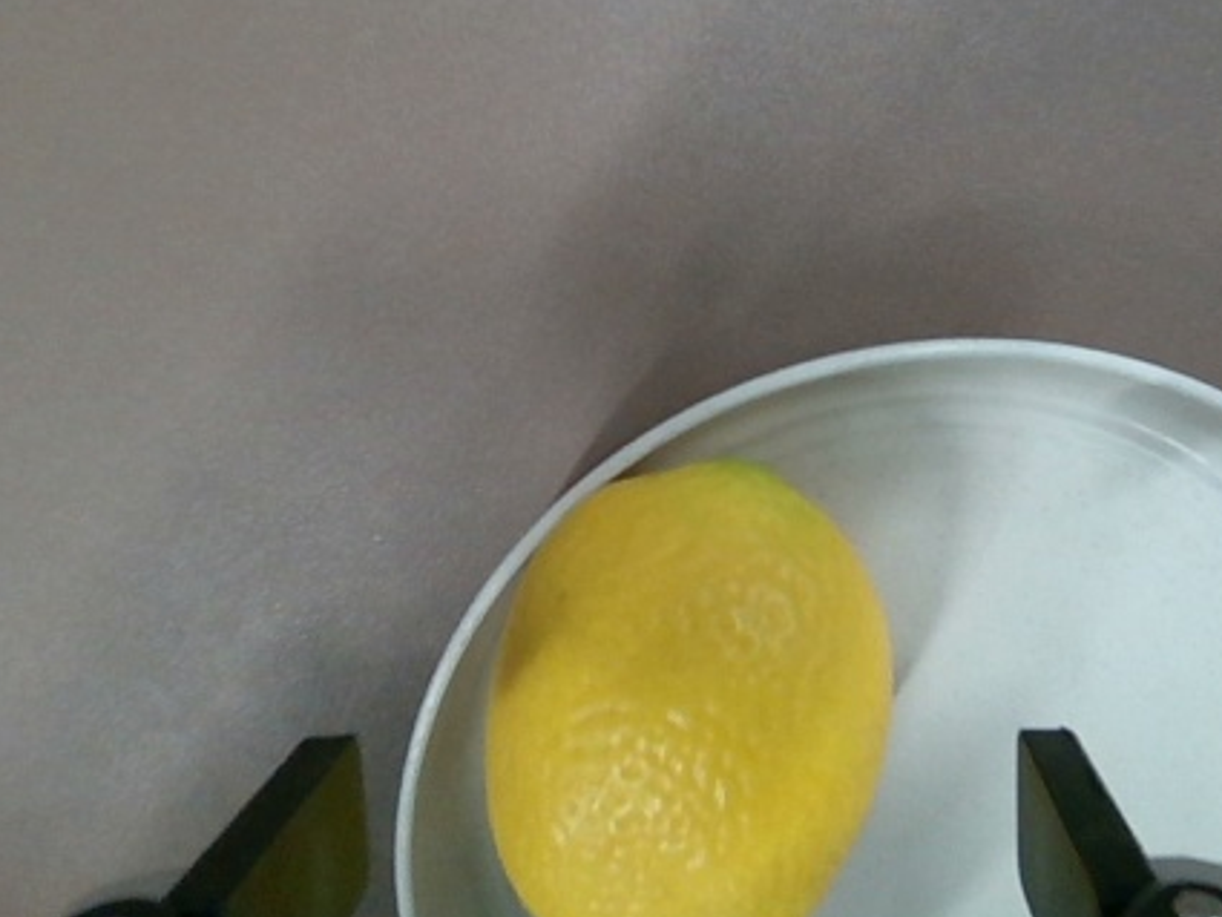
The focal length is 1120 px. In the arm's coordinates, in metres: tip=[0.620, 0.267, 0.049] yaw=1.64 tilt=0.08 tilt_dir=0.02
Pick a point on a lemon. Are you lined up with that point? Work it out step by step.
Lemon: pixel (688, 722)
Spot straight below the gripper: (691, 748)
Error right in the image ~ -0.001 m
Error up in the image ~ 0.004 m
Image right, in the arm's axes = (cos(yaw), sin(yaw)) = (cos(1.64), sin(1.64)) = (-0.069, 0.998)
Image up, in the arm's axes = (-sin(yaw), cos(yaw)) = (-0.998, -0.069)
Move = error right * image right + error up * image up = -0.001 * (-0.069, 0.998) + 0.004 * (-0.998, -0.069) = (-0.004, -0.001) m
Target = tip + move = (0.620, 0.267) + (-0.004, -0.001) = (0.616, 0.266) m
Length of the move = sqrt((-0.004)**2 + (-0.001)**2) = 0.004 m
Lined up (within 0.02 m)? 0.004 < 0.02, so yes
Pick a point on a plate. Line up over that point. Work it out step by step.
Plate: pixel (1220, 599)
Spot straight below the gripper: (691, 748)
Error right in the image ~ 0.099 m
Error up in the image ~ -0.001 m
Image right, in the arm's axes = (cos(yaw), sin(yaw)) = (cos(1.64), sin(1.64)) = (-0.069, 0.998)
Image up, in the arm's axes = (-sin(yaw), cos(yaw)) = (-0.998, -0.069)
Move = error right * image right + error up * image up = 0.099 * (-0.069, 0.998) + (-0.001) * (-0.998, -0.069) = (-0.006, 0.099) m
Target = tip + move = (0.620, 0.267) + (-0.006, 0.099) = (0.614, 0.366) m
Length of the move = sqrt((-0.006)**2 + 0.099**2) = 0.099 m
Lined up already (within 0.02 m)? 0.099 >= 0.02, so no
